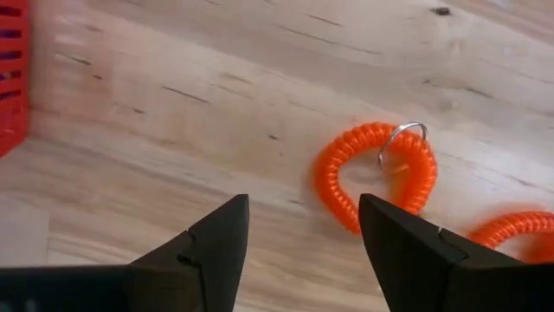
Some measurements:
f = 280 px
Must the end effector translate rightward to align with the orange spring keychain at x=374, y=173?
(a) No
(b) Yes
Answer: (b) Yes
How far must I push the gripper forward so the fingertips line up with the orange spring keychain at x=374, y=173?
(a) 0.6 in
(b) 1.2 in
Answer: (b) 1.2 in
